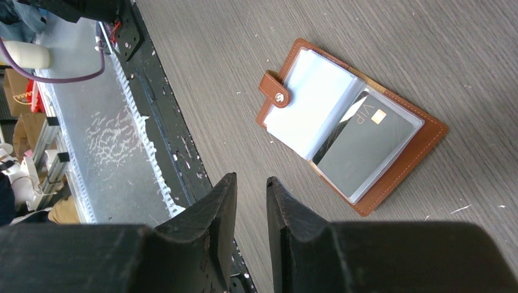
Does the TCP fall short of the dark card at x=360, y=149 after 10 centimetres along its heading?
nope
which way to nudge the arm for the dark card at x=360, y=149, left or right
right
